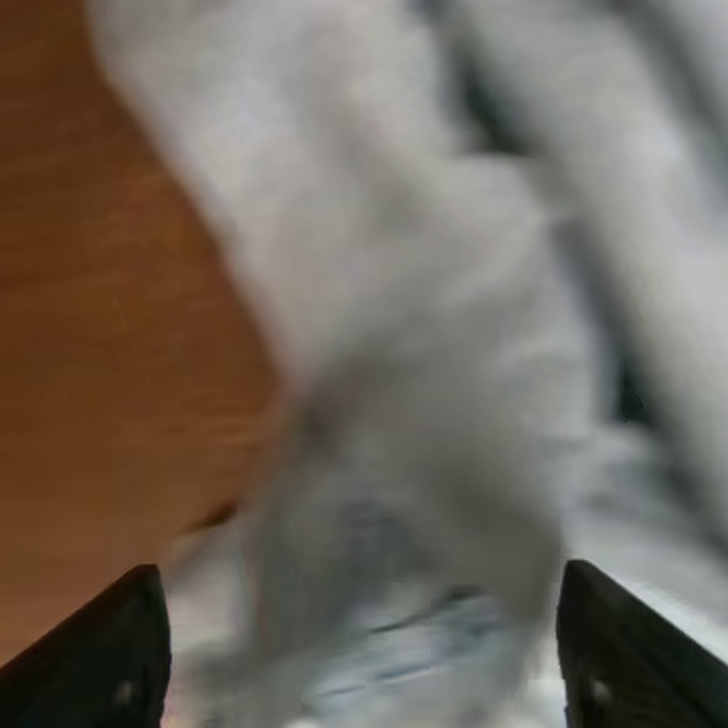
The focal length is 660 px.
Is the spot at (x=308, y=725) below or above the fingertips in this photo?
Below
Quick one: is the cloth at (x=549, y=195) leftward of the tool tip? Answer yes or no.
No
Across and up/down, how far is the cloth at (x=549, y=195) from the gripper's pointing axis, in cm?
2.9 centimeters right, 5.1 centimeters up
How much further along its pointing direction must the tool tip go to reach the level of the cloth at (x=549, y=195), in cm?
3.1 centimeters
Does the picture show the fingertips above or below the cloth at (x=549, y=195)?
Below
